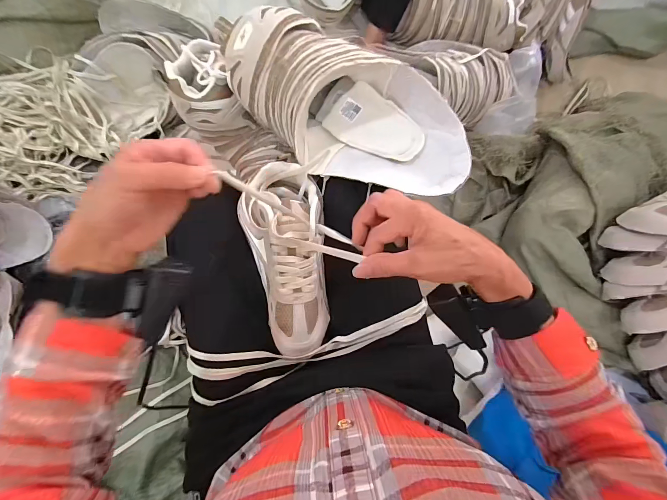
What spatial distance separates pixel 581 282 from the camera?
2.033 feet

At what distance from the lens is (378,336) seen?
0.422 m

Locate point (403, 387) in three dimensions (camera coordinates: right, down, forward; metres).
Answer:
(0.100, 0.196, 0.453)

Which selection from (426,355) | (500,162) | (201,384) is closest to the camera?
(201,384)

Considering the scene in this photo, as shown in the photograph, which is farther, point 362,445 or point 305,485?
point 362,445

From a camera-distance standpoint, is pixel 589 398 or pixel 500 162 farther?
pixel 500 162

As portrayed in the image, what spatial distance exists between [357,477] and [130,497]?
0.599m

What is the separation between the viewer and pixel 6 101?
65.8 centimetres

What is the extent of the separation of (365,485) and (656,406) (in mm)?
768

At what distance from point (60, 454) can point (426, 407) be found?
0.387 m

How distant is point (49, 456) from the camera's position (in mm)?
221

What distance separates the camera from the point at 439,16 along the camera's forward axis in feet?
2.494

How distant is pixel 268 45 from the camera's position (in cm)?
41.8

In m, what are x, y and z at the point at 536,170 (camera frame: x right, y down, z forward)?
(0.481, -0.188, 0.758)

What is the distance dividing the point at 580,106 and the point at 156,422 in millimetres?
1253

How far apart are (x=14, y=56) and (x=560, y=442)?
1.147 m

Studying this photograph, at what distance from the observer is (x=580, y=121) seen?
78.0 cm

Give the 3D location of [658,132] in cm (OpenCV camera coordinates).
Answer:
(69.8, -25.2, 68.4)

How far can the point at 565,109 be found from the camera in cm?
87.6

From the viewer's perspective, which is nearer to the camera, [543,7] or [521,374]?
[521,374]

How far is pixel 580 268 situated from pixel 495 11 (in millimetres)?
599

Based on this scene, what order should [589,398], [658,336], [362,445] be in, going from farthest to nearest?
[658,336] → [589,398] → [362,445]

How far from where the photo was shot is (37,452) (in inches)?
8.57
